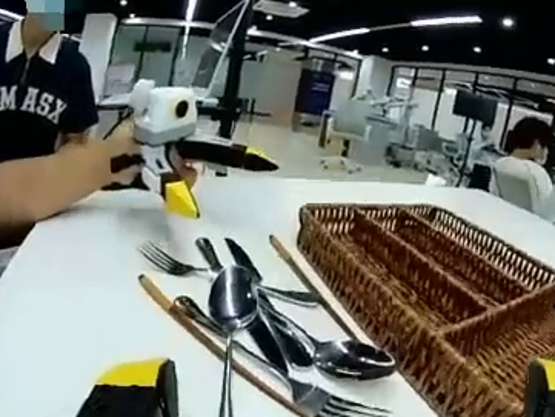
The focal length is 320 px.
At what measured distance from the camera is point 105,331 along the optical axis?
237 mm

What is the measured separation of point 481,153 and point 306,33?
3.484 meters

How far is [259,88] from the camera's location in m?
4.972

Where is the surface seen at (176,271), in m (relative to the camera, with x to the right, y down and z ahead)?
(-0.109, 0.064, 0.329)

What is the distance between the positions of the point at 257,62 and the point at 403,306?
519.2 centimetres

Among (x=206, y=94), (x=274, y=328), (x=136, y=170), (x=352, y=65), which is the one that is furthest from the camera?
(x=352, y=65)

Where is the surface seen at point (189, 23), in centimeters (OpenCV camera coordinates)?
(-160.1, -304.0, 469.1)

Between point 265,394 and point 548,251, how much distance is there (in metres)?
0.627

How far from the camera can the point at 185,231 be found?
16.67 inches

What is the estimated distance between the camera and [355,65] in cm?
493.4

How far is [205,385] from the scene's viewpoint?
0.676 feet

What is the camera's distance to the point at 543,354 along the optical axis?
0.214m

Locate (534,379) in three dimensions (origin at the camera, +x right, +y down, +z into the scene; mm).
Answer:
(84, 58, 73)

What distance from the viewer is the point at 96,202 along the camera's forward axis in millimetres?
482

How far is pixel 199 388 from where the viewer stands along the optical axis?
0.667 ft

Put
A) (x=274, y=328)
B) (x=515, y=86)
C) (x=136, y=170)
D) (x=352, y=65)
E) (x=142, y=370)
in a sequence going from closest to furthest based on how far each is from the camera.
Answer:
1. (x=142, y=370)
2. (x=274, y=328)
3. (x=136, y=170)
4. (x=515, y=86)
5. (x=352, y=65)

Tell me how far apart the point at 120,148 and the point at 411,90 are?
17.040 ft

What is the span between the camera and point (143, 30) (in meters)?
4.537

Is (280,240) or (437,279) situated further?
(280,240)

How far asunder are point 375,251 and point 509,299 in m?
0.173

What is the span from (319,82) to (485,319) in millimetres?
5174

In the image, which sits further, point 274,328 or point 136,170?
point 136,170

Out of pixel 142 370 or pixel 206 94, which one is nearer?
pixel 142 370
